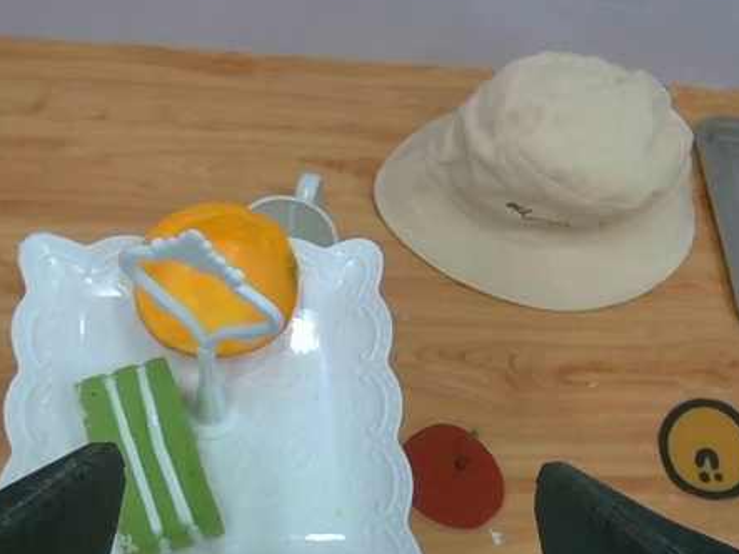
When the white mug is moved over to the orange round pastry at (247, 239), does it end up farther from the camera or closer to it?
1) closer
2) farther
1)
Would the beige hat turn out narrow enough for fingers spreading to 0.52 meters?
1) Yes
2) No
1)
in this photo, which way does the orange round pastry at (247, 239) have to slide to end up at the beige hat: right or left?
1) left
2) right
2)
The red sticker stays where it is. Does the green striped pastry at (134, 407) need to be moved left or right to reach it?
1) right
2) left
1)
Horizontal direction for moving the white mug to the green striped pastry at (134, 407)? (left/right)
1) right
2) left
2)
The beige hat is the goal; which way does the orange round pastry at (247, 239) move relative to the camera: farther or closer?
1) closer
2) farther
2)
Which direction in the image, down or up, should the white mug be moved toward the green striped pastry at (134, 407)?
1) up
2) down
2)
